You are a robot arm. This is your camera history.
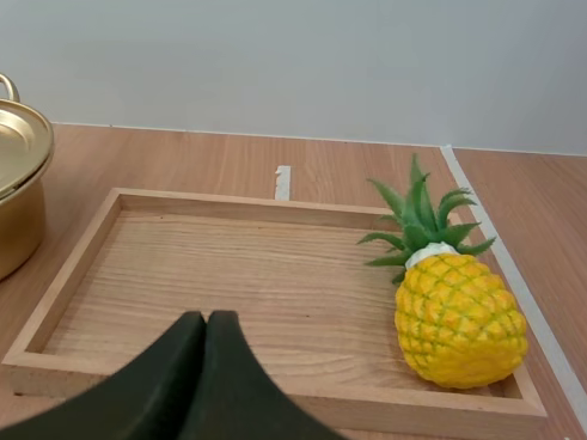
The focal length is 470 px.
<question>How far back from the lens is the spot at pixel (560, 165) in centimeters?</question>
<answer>47.4 cm</answer>
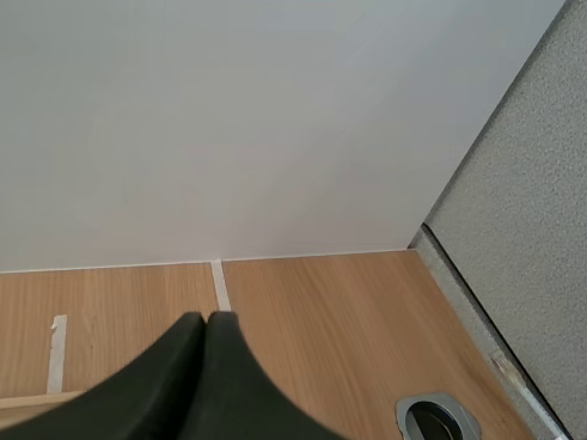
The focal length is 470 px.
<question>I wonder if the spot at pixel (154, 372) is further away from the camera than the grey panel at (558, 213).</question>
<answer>no</answer>
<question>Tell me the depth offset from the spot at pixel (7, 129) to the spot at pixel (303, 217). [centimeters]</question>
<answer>18.0 cm</answer>
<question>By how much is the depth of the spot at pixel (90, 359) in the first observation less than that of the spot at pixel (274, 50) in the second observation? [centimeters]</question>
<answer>11.9 cm</answer>
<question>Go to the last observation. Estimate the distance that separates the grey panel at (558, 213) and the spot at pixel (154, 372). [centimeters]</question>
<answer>43.5 cm</answer>
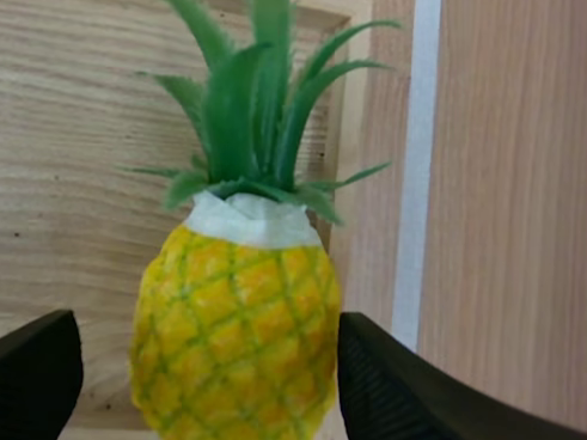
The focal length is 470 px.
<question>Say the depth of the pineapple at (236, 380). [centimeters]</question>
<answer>10.9 cm</answer>
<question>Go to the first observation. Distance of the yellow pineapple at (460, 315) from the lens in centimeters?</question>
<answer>21.7 cm</answer>
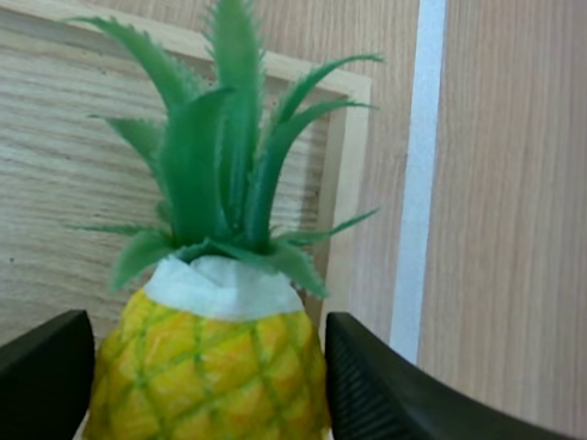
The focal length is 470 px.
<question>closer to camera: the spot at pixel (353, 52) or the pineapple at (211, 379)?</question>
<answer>the pineapple at (211, 379)</answer>
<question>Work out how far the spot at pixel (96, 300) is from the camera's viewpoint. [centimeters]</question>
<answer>13.8 cm</answer>
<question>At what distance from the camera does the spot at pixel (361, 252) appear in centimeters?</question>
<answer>17.6 cm</answer>
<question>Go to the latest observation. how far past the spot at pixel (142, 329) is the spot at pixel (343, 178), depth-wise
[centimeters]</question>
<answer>5.3 cm</answer>
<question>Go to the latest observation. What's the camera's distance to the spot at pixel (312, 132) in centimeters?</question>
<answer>16.3 cm</answer>
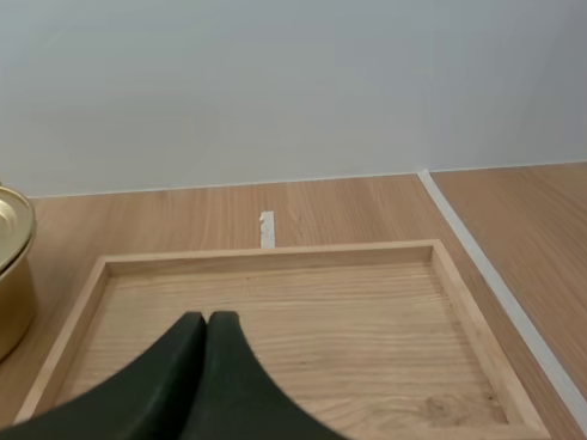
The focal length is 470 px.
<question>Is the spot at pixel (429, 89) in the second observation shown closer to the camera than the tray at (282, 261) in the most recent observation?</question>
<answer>no</answer>
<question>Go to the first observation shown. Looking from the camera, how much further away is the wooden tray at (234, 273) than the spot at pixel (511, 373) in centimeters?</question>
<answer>6.4 cm</answer>
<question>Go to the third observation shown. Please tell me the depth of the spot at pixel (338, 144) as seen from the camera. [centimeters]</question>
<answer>16.3 cm</answer>
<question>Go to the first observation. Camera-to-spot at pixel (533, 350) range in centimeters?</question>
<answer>28.4 cm</answer>
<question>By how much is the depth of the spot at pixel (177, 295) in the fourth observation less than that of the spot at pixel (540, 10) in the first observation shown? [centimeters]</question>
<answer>30.3 cm</answer>
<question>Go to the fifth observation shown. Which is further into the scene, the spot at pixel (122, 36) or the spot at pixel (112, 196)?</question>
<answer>the spot at pixel (112, 196)</answer>
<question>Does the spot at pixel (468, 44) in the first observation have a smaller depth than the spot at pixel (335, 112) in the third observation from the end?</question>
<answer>no</answer>
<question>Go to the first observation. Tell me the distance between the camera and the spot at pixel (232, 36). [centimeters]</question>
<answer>41.7 cm</answer>
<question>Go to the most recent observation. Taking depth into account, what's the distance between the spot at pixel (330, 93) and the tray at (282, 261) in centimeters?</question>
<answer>18.2 cm</answer>
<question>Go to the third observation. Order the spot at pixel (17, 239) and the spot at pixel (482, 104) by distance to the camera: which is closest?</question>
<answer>the spot at pixel (17, 239)</answer>
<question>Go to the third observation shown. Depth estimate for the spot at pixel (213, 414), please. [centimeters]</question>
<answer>11.1 cm</answer>
